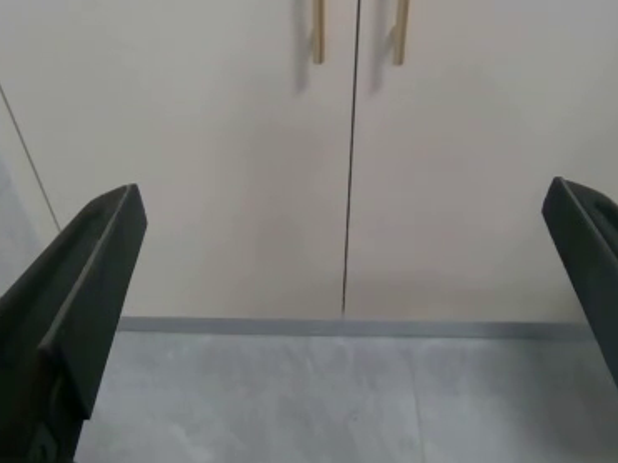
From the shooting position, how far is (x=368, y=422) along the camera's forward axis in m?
0.81

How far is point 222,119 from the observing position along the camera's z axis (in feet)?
1.91

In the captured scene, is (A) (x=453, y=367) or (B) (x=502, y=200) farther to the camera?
(A) (x=453, y=367)

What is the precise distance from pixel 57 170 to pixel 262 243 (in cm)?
26.1

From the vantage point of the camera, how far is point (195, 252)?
2.379 ft

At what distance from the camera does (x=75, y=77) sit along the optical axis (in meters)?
0.55

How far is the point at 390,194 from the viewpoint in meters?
0.66

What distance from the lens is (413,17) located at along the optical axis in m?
0.50

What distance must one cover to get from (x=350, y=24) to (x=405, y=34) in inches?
2.09

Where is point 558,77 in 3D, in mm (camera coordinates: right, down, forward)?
(250, -155, 544)

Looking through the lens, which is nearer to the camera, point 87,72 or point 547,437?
point 87,72

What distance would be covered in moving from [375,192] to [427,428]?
38.3 cm

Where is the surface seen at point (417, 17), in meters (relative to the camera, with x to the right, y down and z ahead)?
(0.100, -0.199, 0.503)

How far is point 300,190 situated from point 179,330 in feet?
1.32

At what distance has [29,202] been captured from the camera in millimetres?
655

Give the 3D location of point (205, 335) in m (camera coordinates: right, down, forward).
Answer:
(-0.176, 0.175, 0.921)

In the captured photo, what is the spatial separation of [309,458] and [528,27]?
61.5cm

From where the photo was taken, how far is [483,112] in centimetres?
57.3

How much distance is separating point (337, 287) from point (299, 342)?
178 millimetres

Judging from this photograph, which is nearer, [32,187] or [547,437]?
[32,187]

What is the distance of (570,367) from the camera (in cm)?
87.8
